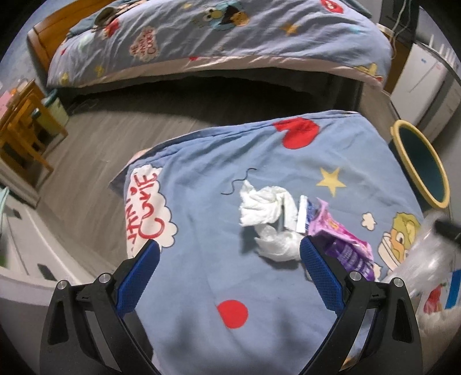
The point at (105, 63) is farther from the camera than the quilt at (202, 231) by thirty-one centimetres.
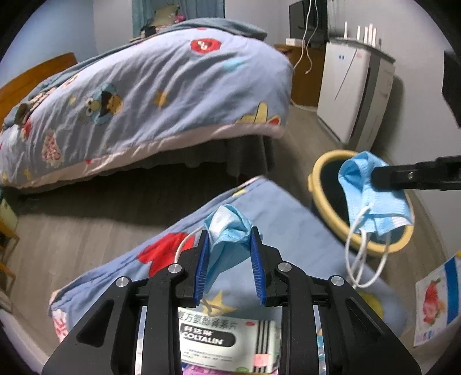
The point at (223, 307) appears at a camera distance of nineteen centimetres.
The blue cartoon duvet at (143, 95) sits thirty-five centimetres from the camera.
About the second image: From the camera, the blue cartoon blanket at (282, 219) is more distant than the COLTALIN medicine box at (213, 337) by thirteen centimetres.
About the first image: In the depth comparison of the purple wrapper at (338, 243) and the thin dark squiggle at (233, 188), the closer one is the purple wrapper.
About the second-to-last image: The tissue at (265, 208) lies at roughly nineteen centimetres from the camera.
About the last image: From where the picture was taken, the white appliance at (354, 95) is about sixty centimetres away.
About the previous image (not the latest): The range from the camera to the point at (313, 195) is twenty-four centimetres.
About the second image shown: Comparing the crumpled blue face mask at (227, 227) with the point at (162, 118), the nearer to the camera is the crumpled blue face mask at (227, 227).
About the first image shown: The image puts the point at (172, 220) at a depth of twenty-two centimetres.
